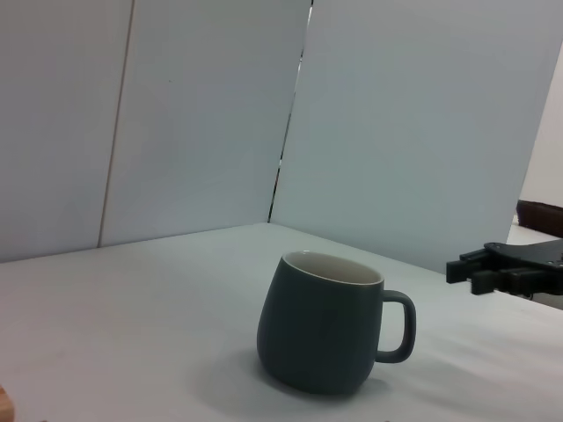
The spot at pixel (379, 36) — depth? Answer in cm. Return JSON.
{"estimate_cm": 88.3}
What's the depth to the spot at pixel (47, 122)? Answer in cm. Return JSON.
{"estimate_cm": 53.7}
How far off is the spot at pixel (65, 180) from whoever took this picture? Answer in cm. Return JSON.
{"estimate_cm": 57.3}
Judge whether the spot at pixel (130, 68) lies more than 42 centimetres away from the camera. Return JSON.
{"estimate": true}
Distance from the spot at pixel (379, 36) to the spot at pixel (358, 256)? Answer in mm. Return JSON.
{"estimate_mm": 362}
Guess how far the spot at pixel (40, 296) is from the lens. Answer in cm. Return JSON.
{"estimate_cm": 47.1}
